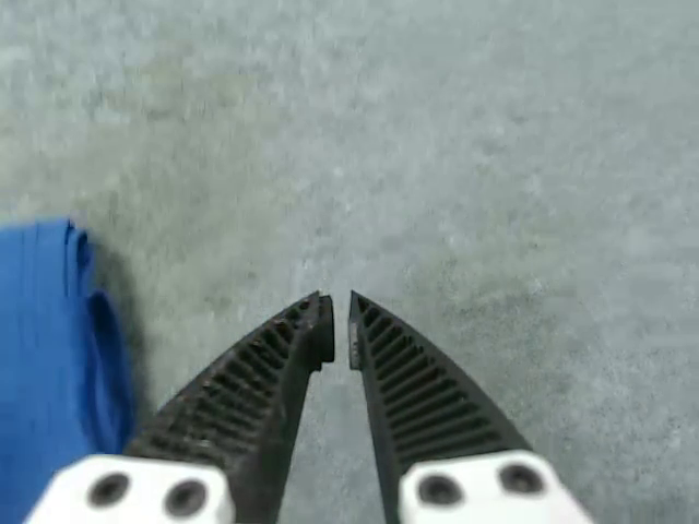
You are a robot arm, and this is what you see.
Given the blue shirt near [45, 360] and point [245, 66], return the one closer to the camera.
blue shirt near [45, 360]
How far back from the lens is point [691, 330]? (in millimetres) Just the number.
244
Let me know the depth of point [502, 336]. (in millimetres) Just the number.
230
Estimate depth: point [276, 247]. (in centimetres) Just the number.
23.4
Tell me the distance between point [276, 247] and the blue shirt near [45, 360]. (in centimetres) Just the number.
10.3
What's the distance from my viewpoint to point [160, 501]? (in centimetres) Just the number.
7.2
